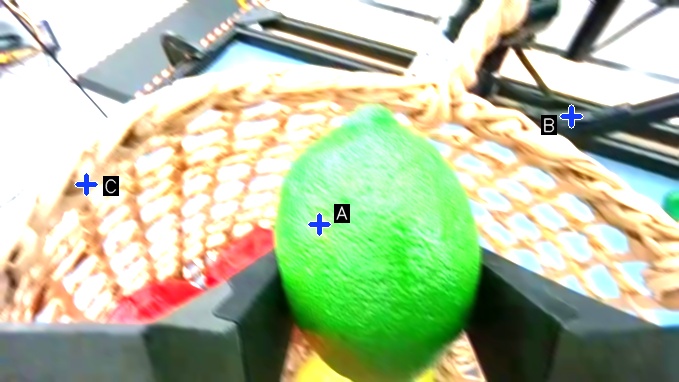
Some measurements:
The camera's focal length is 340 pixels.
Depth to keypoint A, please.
Looks like 7.0 cm.
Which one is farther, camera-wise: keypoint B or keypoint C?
Keypoint B sits farther back.
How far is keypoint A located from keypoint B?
Just about 43.8 cm.
